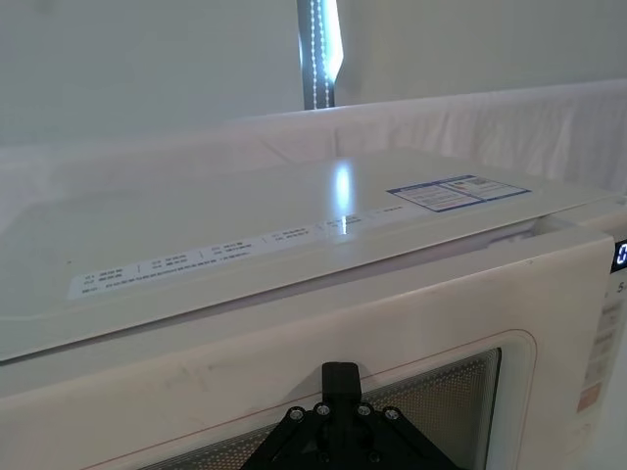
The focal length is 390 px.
Any door in view?

yes

i need the depth for the surface at <417, 398>

0.200 meters

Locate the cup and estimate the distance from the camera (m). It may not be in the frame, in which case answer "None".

None

Pick the farther one: the surface at <484, 60> or the surface at <609, 238>.

the surface at <484, 60>

